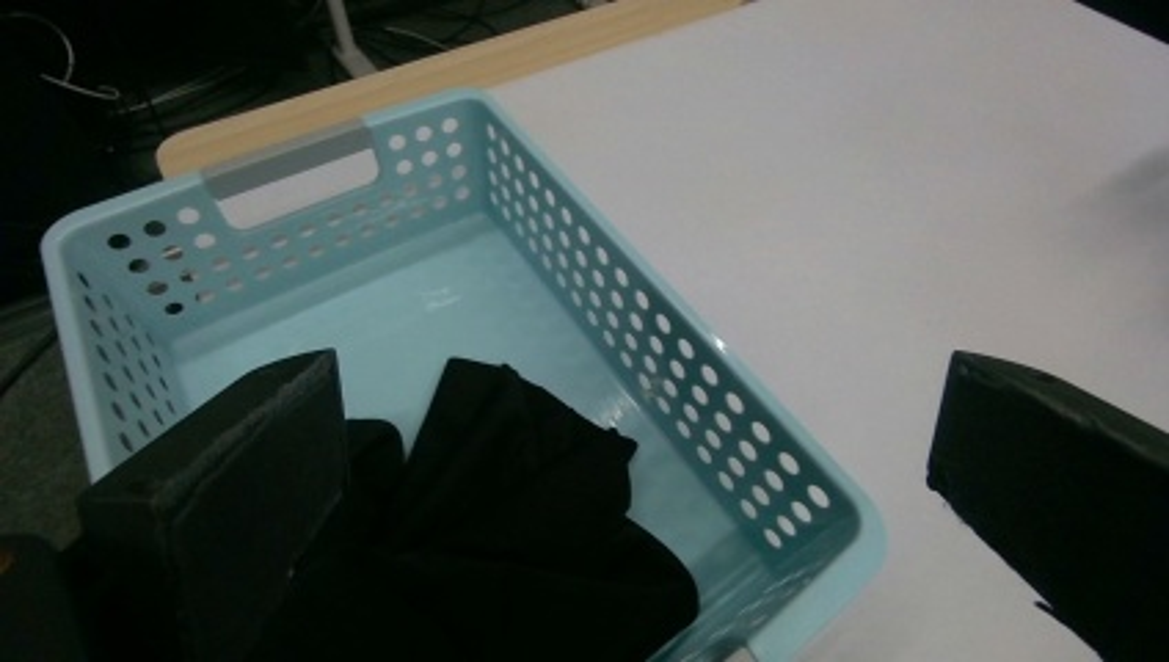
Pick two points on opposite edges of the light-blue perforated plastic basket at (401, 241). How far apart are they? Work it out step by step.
True span ≈ 32.5 cm
Edges: (71, 217), (825, 456)
Span in the image = √((825 - 71)² + (456 - 217)²) = 791 px
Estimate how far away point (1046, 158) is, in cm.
44.9
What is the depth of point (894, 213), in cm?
41.1
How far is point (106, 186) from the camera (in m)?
1.16
